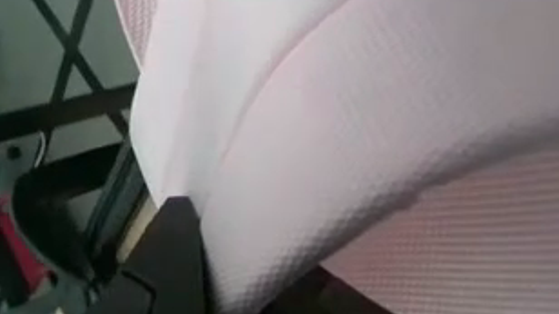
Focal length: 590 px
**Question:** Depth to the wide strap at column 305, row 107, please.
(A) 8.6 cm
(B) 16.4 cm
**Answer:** A

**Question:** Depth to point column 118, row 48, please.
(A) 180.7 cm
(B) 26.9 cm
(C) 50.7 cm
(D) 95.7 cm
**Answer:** A

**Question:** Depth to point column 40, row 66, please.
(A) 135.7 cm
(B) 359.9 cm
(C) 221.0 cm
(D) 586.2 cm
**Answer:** C

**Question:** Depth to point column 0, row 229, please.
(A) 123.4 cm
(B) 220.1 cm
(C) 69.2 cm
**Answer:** B

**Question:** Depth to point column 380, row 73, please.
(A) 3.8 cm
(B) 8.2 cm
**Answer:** B

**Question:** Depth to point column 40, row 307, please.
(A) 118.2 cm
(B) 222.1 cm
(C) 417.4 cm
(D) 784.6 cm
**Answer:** B

